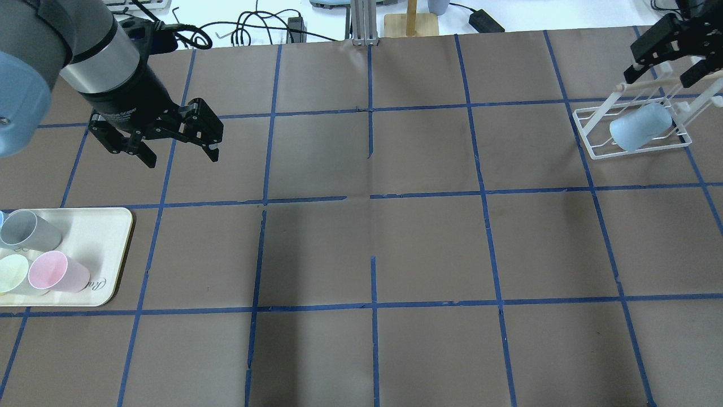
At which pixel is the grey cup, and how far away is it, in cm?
(22, 229), 84.2 cm
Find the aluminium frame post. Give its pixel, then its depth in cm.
(363, 13), 97.3 cm
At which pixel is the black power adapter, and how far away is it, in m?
(483, 22), 1.156 m
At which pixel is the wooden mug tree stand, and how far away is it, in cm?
(412, 23), 114.1 cm
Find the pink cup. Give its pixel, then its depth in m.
(51, 269), 0.807 m
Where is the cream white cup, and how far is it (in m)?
(14, 269), 0.805 m
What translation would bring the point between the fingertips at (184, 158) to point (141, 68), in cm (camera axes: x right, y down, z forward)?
2.3, -7.7, -15.0
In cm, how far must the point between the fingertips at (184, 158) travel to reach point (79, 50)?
22.3
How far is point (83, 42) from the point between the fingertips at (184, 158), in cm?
22.7
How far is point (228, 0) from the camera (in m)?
1.287
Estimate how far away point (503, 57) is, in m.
1.029
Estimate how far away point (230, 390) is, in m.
0.738
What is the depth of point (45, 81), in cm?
28.8
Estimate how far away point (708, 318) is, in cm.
74.3
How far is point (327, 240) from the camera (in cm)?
84.7
